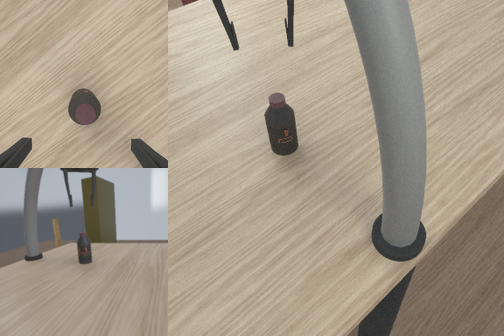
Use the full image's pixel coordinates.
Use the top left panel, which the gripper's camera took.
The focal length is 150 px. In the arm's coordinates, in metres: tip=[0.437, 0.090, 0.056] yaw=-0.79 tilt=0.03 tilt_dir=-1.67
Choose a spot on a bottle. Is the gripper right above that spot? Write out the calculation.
Bottle: pixel (85, 109)
Where the gripper would land: (80, 112)
Error right in the picture ~ 0.006 m
Error up in the picture ~ 0.005 m
Picture right, in the arm's axes = (cos(yaw), sin(yaw)) = (cos(-0.79), sin(-0.79)) = (0.704, -0.710)
Picture up, in the arm's axes = (-sin(yaw), cos(yaw)) = (0.710, 0.704)
Move = error right * picture right + error up * picture up = 0.006 * (0.704, -0.710) + 0.005 * (0.710, 0.704) = (0.008, -0.001) m
Goal = tip + move = (0.437, 0.090) + (0.008, -0.001) = (0.445, 0.089) m
Length of the move = sqrt(0.008**2 + (-0.001)**2) = 0.008 m
Lined up (within 0.02 m)? 0.008 < 0.02, so yes
